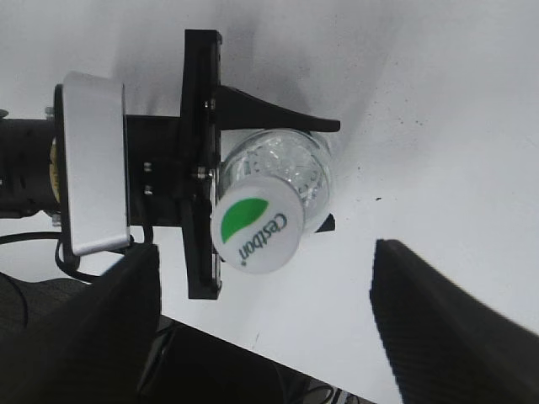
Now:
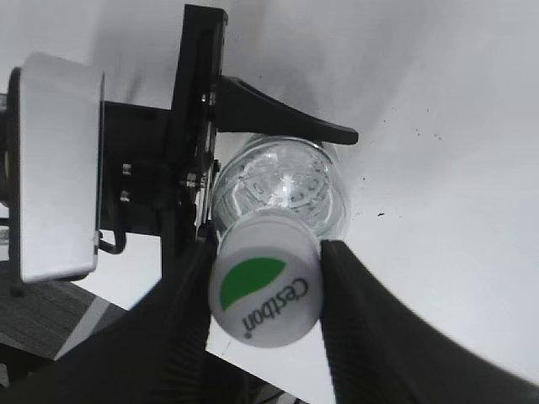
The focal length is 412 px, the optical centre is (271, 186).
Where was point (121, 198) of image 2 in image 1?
[145, 191]
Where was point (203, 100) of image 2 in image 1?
[206, 106]
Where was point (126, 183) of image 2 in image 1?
[148, 178]
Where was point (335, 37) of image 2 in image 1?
[318, 45]
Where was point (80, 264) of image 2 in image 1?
[116, 236]
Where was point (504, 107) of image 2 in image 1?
[475, 89]
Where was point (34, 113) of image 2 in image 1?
[74, 116]
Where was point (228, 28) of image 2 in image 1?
[223, 47]
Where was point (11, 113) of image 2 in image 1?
[57, 117]
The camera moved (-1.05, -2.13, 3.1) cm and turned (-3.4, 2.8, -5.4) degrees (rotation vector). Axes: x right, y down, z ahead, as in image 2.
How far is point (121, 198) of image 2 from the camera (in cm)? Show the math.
In image 1: (145, 191)
Lens distortion: small
With the camera's turn undone = (145, 191) rotated by (3.4, -2.8, 5.4) degrees = (124, 153)
Parallax in y = 153 - 198 = -45 px
Pixels from centre = 153 - 186 = -33 px
Depth = (focal length × move down - pixels from centre × move ahead) / parallax = (412 × (-2.13) - (-33) × 3.1) / (-45) = (-877.56 - (-102.3)) / (-45) = -775.26 / (-45) = 17.2 cm
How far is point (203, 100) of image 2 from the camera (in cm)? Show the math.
In image 1: (206, 106)
Lens distortion: small
With the camera's turn undone = (206, 106) rotated by (3.4, -2.8, 5.4) degrees = (193, 73)
Parallax in y = 73 - 100 = -27 px
Pixels from centre = 73 - 186 = -113 px
Depth = (focal length × move down - pixels from centre × move ahead) / parallax = (412 × (-2.13) - (-113) × 3.1) / (-27) = (-877.56 - (-350.3)) / (-27) = -527.26 / (-27) = 19.5 cm
